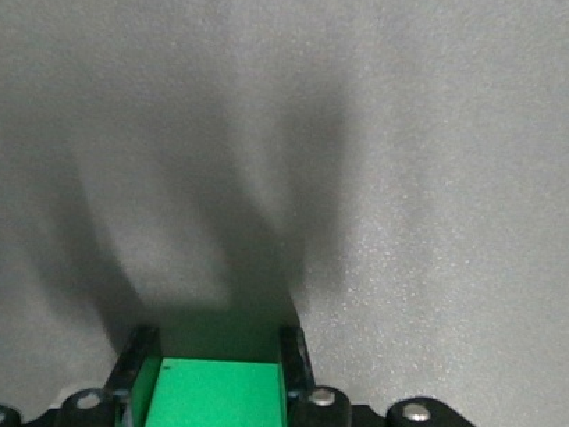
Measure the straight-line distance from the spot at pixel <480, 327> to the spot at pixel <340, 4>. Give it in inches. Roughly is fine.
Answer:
Roughly 4 inches
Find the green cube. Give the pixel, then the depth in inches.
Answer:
<207, 420>, 5 inches
